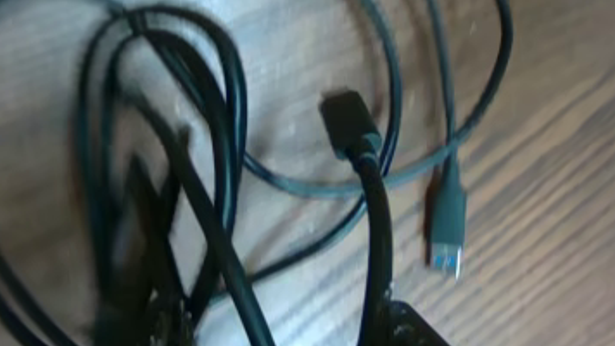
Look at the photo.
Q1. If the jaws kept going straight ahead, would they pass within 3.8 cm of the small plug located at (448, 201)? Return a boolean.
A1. false

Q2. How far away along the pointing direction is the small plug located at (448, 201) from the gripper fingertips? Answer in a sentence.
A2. Ignoring sideways offset, the small plug located at (448, 201) is ahead of the fingertips along the approach axis by 13.2 cm.

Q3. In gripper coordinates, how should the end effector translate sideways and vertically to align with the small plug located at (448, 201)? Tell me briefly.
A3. Shift 6.8 cm to the right and 6.3 cm down.

